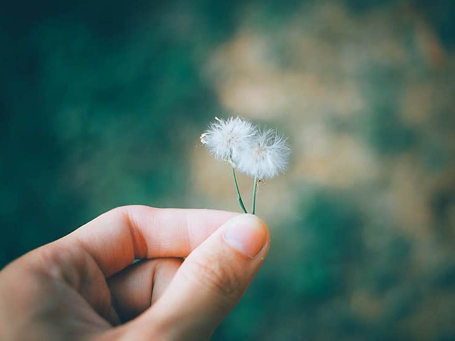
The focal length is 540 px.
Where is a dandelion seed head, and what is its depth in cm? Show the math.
Pixel: (264, 155)
Edge pixels: (240, 171), (286, 140)
Size in the image = √((286 − 240)² + (171 − 140)²) = 55 px
Actual size ≈ 1.7 cm
Depth = focal length × actual size / size in the image = 540 × 1.7 / 55 = 16.7 cm
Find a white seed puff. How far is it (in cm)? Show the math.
Pixel: (229, 138)
Edge pixels: (206, 145), (255, 128)
Size in the image = √((255 − 206)² + (145 − 128)²) = 52 px
Actual size ≈ 1.7 cm
Depth = focal length × actual size / size in the image = 540 × 1.7 / 52 = 17.7 cm
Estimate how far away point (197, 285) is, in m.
0.151
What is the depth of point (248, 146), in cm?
16.9
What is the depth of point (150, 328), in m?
0.139
